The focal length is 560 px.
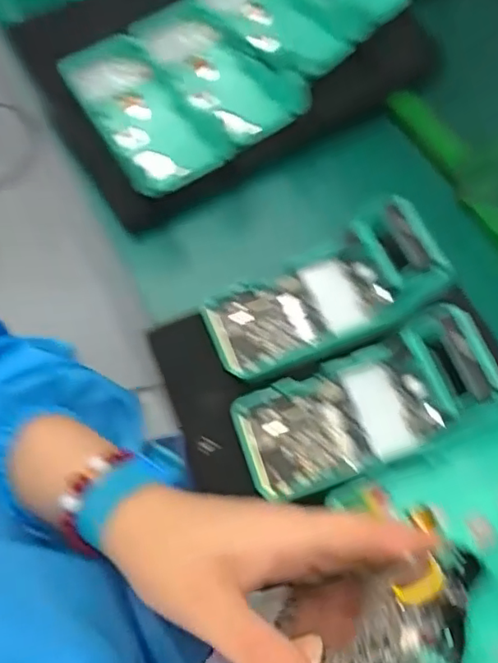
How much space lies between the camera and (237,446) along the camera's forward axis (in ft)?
1.31

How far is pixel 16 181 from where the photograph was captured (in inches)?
57.84

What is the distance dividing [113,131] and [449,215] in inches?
12.46

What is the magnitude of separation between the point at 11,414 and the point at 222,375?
0.14 m

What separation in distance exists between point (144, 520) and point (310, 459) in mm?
138

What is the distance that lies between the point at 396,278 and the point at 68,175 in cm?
120.8

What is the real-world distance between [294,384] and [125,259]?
1.26 meters

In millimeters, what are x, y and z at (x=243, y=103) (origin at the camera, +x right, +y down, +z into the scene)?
(-4, -208, 520)

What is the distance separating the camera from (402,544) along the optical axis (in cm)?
27.0

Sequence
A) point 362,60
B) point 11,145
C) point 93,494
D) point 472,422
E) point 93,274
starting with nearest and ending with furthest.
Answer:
1. point 93,494
2. point 472,422
3. point 362,60
4. point 11,145
5. point 93,274

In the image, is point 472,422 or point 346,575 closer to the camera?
point 346,575

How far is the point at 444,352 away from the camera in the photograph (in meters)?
0.37

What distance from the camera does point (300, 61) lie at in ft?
1.67

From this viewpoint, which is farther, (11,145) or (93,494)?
(11,145)

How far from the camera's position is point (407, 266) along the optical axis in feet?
1.30

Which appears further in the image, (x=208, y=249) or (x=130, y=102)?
(x=208, y=249)

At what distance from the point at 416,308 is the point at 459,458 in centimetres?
10.8

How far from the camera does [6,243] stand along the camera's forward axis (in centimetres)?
158.0

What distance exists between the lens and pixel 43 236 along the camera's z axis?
155.6cm

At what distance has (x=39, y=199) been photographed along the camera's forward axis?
1.48 m

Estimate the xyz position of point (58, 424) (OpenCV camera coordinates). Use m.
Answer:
(-0.110, 0.054, 0.337)

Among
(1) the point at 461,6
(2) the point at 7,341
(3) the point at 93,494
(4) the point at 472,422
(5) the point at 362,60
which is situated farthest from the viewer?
(1) the point at 461,6

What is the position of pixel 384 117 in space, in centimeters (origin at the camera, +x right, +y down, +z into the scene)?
(12.8, -20.1, 52.7)
